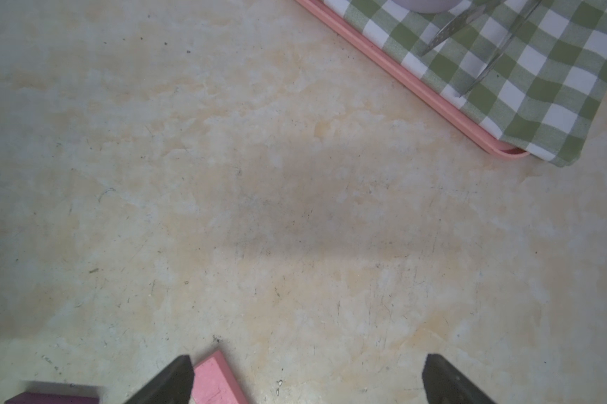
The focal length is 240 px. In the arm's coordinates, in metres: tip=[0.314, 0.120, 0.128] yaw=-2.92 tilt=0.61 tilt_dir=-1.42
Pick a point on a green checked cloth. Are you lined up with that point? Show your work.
Green checked cloth: at (534, 101)
Where the gripper would land if lowered vertically: (306, 302)
Offset right in the image ≈ 0.219 m
Offset up in the image ≈ 0.177 m
Image right, in the arm's axes = (cos(yaw), sin(yaw)) = (cos(-2.92), sin(-2.92)) = (-0.976, -0.220)
Image up, in the arm's axes = (-sin(yaw), cos(yaw)) = (0.220, -0.976)
Move = offset right × image right + offset up × image up = 0.219 × (-0.976, -0.220) + 0.177 × (0.220, -0.976) = (-0.175, -0.221) m
Target = tip + move = (0.314, 0.120) + (-0.175, -0.221) = (0.139, -0.101) m
Distance to move = √((-0.175)² + (-0.221)²) = 0.282 m
Lined up (within 0.02 m)? 0.282 ≥ 0.02, so no
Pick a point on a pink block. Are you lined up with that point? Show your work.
Pink block: at (217, 393)
Where the gripper would land if lowered vertically: (306, 302)
Offset right in the image ≈ -0.068 m
Offset up in the image ≈ -0.061 m
Image right, in the arm's axes = (cos(yaw), sin(yaw)) = (cos(-2.92), sin(-2.92)) = (-0.976, -0.220)
Image up, in the arm's axes = (-sin(yaw), cos(yaw)) = (0.220, -0.976)
Move = offset right × image right + offset up × image up = -0.068 × (-0.976, -0.220) + (-0.061) × (0.220, -0.976) = (0.053, 0.074) m
Target = tip + move = (0.314, 0.120) + (0.053, 0.074) = (0.367, 0.194) m
Distance to move = √(0.053² + 0.074²) = 0.091 m
Lined up (within 0.02 m)? 0.091 ≥ 0.02, so no
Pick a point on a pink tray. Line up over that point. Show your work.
Pink tray: at (490, 144)
Where the gripper would land if lowered vertically: (306, 302)
Offset right in the image ≈ 0.172 m
Offset up in the image ≈ 0.136 m
Image right, in the arm's axes = (cos(yaw), sin(yaw)) = (cos(-2.92), sin(-2.92)) = (-0.976, -0.220)
Image up, in the arm's axes = (-sin(yaw), cos(yaw)) = (0.220, -0.976)
Move = offset right × image right + offset up × image up = 0.172 × (-0.976, -0.220) + 0.136 × (0.220, -0.976) = (-0.138, -0.171) m
Target = tip + move = (0.314, 0.120) + (-0.138, -0.171) = (0.176, -0.051) m
Distance to move = √((-0.138)² + (-0.171)²) = 0.220 m
Lined up before moving (within 0.02 m)? 0.220 ≥ 0.02, so no
